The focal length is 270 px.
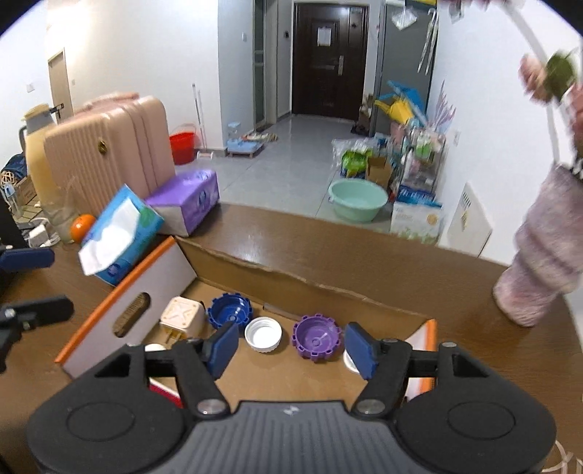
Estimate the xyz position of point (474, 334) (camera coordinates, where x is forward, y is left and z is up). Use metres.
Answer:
(0.306, -0.251, -0.098)

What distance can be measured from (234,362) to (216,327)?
0.05 metres

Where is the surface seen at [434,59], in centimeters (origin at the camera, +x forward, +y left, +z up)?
(174.8, -132.4, 191.0)

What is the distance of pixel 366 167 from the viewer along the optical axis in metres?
2.15

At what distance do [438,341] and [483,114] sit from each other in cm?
121.4

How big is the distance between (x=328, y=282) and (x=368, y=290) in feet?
0.19

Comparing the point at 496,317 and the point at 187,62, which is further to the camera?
the point at 187,62

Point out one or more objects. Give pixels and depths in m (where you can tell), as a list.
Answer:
- blue tissue pack [120,237]: 0.328 m
- cardboard box [302,284]: 0.290 m
- blue cap [230,314]
- brown worktop [328,255]: 0.417 m
- white cap [263,334]: 0.296 m
- purple cap [316,335]: 0.289 m

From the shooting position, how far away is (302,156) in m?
2.69

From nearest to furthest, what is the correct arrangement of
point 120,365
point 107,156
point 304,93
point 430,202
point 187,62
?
1. point 120,365
2. point 107,156
3. point 430,202
4. point 187,62
5. point 304,93

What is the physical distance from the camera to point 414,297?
1.172 feet

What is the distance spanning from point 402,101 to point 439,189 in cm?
98.4

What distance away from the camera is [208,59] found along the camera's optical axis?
191.9 centimetres

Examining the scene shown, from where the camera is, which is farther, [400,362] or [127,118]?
[127,118]

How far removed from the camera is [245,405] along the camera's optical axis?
0.183ft

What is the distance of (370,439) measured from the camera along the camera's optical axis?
4.5cm

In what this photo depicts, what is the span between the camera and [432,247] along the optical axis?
44.1 cm

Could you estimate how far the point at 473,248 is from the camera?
36.23 inches
